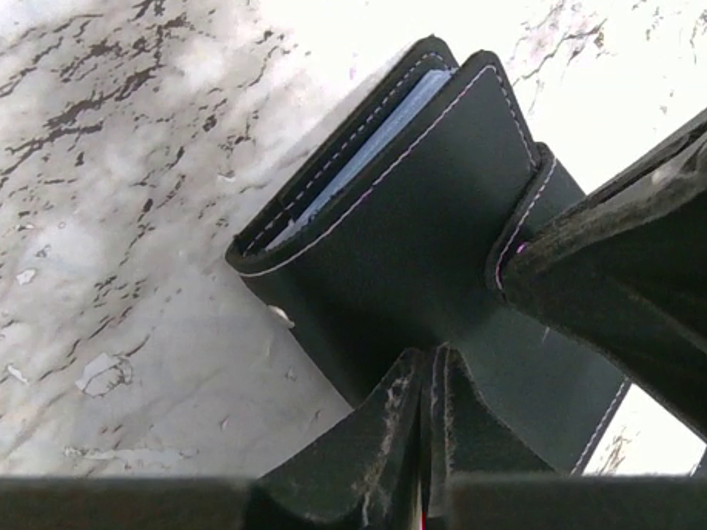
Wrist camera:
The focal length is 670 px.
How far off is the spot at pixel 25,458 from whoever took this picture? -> approx. 119 mm
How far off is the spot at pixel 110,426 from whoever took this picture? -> approx. 127 mm
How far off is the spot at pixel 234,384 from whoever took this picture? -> approx. 140 mm
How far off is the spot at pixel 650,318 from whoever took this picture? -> approx. 120 mm
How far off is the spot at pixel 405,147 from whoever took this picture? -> approx. 141 mm
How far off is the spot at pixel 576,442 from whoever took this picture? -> approx. 190 mm
